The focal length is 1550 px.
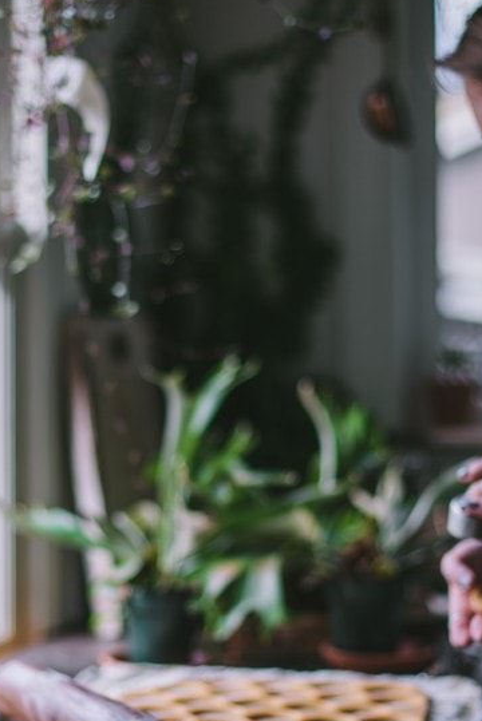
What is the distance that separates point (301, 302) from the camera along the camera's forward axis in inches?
139

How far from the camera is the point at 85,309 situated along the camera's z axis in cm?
279

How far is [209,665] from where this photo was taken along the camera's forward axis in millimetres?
2367

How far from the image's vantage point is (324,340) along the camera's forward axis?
3652 mm

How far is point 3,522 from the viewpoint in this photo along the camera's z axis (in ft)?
8.51

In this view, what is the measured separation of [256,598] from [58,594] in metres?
0.47

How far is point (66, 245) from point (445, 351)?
4.42 ft

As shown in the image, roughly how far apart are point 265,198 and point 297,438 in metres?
0.56

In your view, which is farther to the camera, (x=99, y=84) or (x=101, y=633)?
(x=101, y=633)

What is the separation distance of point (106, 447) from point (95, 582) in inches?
12.5

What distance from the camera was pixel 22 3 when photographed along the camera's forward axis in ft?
8.27

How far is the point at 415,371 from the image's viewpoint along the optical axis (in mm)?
3777

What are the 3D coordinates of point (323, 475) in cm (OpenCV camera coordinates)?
(14, 20, 273)

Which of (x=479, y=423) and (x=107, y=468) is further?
(x=479, y=423)

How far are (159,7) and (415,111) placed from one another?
0.77 metres

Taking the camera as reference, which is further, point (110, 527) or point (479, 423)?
point (479, 423)

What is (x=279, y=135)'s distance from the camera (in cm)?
357

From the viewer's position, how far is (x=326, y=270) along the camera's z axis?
3573 mm

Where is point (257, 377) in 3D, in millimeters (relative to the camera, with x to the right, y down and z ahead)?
(37, 39, 3460)

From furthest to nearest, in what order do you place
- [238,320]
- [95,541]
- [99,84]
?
1. [238,320]
2. [95,541]
3. [99,84]

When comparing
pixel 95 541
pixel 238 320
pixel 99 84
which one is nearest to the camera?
pixel 99 84

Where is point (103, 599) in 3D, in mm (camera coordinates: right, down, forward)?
(-237, 414, 2673)

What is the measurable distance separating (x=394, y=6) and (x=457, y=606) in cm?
217
